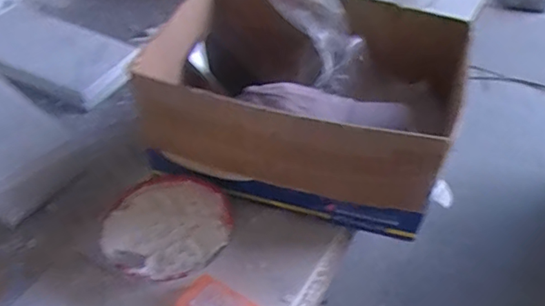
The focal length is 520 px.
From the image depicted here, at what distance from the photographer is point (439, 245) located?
1689mm

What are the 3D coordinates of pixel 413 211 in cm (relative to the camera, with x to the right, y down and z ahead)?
(18.8, 7.8, 67.6)

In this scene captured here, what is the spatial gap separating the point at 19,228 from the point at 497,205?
1.543 meters

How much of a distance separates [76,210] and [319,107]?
1.293ft

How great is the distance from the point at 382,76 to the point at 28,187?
54.8 centimetres

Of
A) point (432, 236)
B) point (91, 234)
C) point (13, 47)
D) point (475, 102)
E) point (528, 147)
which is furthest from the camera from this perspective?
point (475, 102)

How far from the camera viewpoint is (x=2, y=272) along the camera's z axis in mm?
709

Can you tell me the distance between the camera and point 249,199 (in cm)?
75.4

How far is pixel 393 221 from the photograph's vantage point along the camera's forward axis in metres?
0.701

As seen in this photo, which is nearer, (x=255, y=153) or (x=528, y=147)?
(x=255, y=153)

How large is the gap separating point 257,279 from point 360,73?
0.350 metres

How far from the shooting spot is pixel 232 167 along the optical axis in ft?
2.370

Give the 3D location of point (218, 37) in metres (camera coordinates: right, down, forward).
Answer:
(-0.090, -0.194, 0.892)

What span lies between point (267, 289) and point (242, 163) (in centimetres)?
17.1

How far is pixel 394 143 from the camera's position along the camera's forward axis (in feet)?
1.989

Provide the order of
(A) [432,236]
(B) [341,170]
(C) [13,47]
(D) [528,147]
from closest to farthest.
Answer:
(B) [341,170] < (C) [13,47] < (A) [432,236] < (D) [528,147]

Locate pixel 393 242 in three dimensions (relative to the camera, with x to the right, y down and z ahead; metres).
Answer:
(0.391, 0.290, 1.642)

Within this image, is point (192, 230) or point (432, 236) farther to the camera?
point (432, 236)

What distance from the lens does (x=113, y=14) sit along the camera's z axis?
1.261 m

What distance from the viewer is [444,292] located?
1.580 metres

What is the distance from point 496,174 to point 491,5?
3.687 feet

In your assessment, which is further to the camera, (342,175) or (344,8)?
(344,8)

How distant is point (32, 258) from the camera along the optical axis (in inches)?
28.55
